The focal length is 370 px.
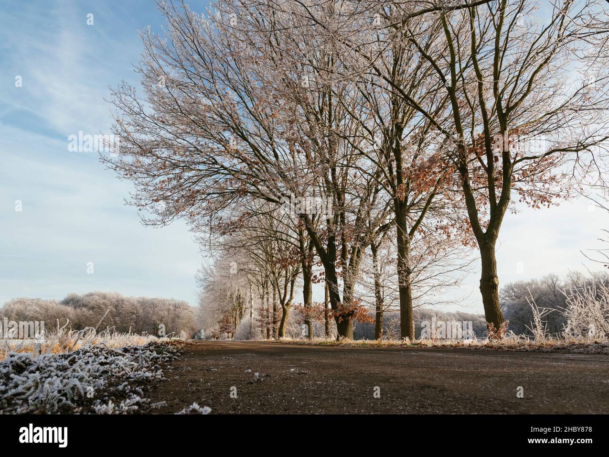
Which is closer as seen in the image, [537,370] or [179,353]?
[537,370]

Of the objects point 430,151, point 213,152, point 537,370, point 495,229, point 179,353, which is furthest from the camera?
point 213,152

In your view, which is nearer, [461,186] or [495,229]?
[495,229]

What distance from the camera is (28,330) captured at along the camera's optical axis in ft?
22.1

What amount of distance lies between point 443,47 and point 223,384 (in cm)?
1152

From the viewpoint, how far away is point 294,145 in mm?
11923

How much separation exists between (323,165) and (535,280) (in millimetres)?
46665

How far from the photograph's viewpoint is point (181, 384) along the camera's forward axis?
2604mm

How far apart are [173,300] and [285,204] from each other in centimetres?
6884

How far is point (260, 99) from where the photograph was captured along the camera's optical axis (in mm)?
11786

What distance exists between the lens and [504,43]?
9.03 meters

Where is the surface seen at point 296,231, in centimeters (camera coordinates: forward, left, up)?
(1772, 37, -13)

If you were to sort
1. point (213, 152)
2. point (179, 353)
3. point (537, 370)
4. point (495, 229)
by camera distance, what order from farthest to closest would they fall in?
1. point (213, 152)
2. point (495, 229)
3. point (179, 353)
4. point (537, 370)

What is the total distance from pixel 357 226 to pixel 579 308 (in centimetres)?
626

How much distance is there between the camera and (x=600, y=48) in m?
7.27

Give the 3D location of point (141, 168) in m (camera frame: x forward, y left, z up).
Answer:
(12.21, 5.44, 2.01)

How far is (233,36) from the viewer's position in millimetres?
11422

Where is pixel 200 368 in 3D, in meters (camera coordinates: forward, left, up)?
(3.63, 1.03, -1.39)

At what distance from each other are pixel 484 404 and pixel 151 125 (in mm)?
13046

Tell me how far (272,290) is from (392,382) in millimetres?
24875

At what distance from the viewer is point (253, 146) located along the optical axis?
12944 mm
